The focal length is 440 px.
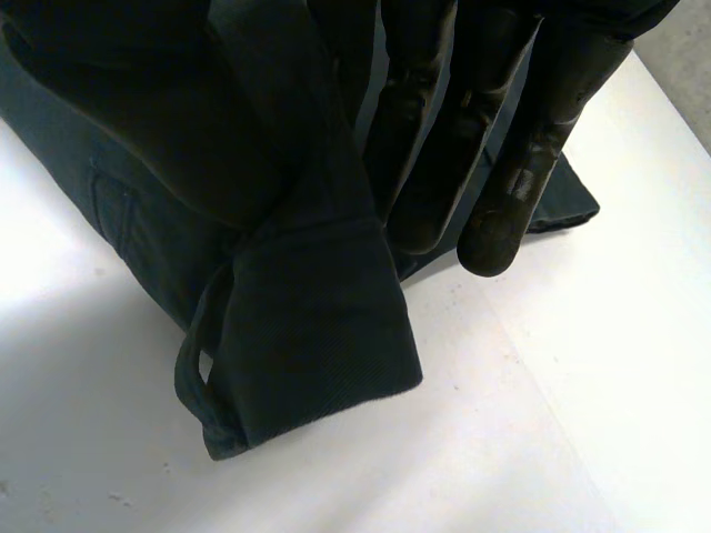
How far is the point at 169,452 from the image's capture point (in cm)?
15.9

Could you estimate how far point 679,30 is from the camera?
22.48 inches

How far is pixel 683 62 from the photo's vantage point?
578mm

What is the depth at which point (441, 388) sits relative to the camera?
220 millimetres

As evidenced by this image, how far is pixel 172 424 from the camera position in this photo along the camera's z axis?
0.535 ft
